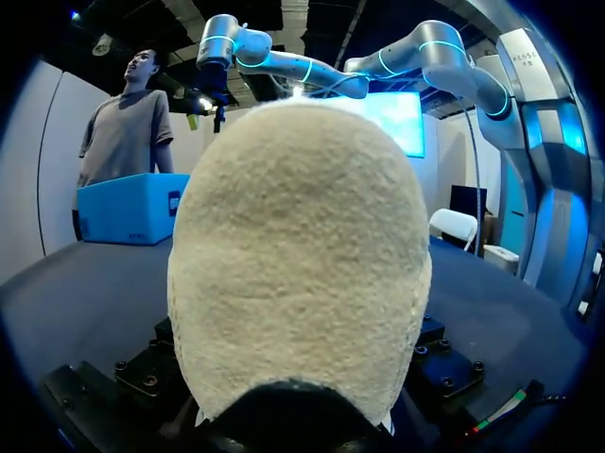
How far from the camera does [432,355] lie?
0.050m

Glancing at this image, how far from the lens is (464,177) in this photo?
2120mm

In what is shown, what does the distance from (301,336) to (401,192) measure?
4.1 centimetres

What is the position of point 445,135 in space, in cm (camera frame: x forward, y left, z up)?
(193.9, -194.9, 128.9)

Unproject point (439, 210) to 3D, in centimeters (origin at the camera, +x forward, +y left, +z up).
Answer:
(113.2, -94.7, 13.8)

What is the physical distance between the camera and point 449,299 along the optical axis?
0.551ft

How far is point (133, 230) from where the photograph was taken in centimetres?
29.8

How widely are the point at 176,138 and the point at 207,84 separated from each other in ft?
7.325

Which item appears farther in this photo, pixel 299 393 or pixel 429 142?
pixel 429 142

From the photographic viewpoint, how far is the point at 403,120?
1440mm

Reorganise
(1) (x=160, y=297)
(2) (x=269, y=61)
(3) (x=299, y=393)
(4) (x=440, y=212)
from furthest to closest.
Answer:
(4) (x=440, y=212), (2) (x=269, y=61), (1) (x=160, y=297), (3) (x=299, y=393)

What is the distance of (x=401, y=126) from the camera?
1.465 metres

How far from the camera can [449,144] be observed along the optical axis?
1975mm

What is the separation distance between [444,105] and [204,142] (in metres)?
4.107

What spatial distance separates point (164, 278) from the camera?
0.663 ft

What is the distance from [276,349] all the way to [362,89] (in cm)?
77.5

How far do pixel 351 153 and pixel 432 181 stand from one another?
2647mm

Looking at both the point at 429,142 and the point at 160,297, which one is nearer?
the point at 160,297

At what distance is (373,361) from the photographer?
0.130 ft

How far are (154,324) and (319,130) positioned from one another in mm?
184

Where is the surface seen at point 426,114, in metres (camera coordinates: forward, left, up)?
(1.840, -1.592, 1.475)

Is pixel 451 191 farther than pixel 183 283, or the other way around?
pixel 451 191

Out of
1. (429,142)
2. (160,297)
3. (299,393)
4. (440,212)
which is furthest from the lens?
(429,142)
